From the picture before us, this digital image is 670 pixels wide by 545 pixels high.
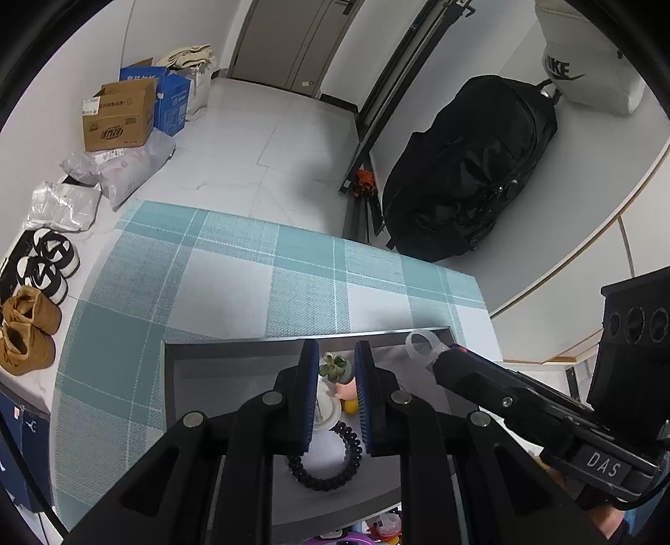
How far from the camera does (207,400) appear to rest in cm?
13.8

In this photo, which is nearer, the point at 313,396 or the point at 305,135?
the point at 313,396

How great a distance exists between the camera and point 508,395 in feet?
0.266

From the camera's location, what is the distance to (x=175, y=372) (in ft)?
0.374

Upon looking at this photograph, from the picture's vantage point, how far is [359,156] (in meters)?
0.943

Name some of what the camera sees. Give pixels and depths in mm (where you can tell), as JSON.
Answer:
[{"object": "grey tray", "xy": [235, 348], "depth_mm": 116}, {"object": "teal plaid cloth", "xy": [251, 285], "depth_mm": 201}, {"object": "clear band", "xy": [421, 342]}, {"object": "small green clover ring", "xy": [333, 368]}, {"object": "black beaded bracelet", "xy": [324, 463]}, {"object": "black bag", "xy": [468, 167], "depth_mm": 353}]

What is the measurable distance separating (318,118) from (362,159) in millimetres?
910

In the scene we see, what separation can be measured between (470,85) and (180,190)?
0.916 metres

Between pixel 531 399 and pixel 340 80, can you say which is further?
pixel 340 80

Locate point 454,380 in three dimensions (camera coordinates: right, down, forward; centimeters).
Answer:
(5.3, 4.1, 10.0)

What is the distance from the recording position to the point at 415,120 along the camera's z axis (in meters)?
0.857

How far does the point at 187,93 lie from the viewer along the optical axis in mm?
782

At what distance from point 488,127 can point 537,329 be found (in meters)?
0.509

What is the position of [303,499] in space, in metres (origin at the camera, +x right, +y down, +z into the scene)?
(-0.020, 0.134, 0.121)

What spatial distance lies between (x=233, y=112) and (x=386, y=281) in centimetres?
152.6

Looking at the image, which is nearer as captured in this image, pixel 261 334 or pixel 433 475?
pixel 433 475

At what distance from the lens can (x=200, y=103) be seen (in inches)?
39.45

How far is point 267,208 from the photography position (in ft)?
2.812
